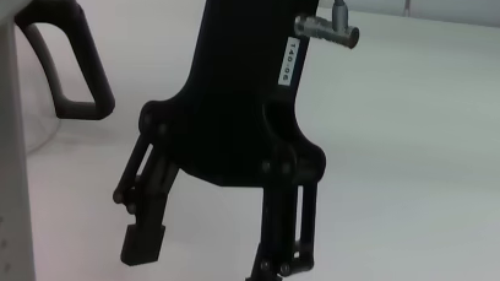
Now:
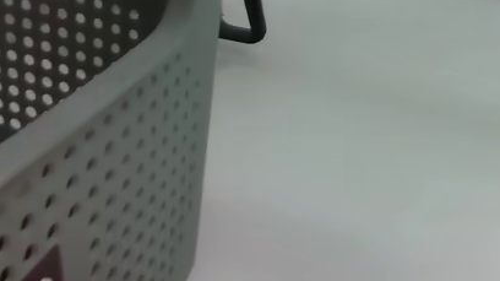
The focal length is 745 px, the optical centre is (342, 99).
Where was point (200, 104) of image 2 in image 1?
[13, 239]
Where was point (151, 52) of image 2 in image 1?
out of view
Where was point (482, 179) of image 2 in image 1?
[365, 236]
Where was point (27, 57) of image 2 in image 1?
out of view
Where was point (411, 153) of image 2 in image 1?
hidden
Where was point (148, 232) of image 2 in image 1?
out of view
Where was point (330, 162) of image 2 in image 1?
[199, 245]
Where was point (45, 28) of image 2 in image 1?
out of view
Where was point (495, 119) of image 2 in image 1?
[373, 163]
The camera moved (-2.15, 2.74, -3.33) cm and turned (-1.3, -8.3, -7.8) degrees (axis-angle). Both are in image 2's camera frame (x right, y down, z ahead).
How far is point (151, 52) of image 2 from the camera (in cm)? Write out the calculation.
Same point in image 1: out of view, so can't triangulate
Depth by eye ≈ 24.0 cm
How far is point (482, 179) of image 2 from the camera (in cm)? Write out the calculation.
Same point in image 1: (365, 236)
Lens distortion: small
Without the rotation = (365, 236) rotated by (1.3, 8.3, 7.8) degrees = (456, 230)
Shift in y = 230 - 179 = 51 px
Pixels from centre = 230 - 99 = 131 px
Depth = (focal length × move down - pixels from centre × move ahead) / shift = (745 × 2.74 - 131 × (-3.33)) / 51 = (2041.3 - (-436.23)) / 51 = 2477.53 / 51 = 48.6 cm
